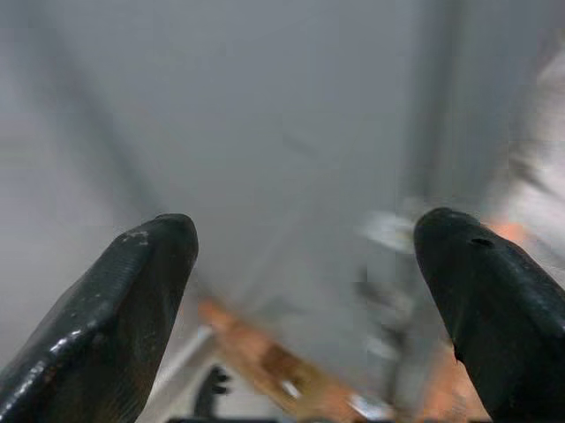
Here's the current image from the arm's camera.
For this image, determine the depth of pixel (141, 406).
2.8in.

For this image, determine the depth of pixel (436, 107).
7.0in.

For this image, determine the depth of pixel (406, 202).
9.1in.

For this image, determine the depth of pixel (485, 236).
3.0in.

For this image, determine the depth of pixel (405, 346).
14.8in.

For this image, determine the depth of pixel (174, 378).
32.3in.

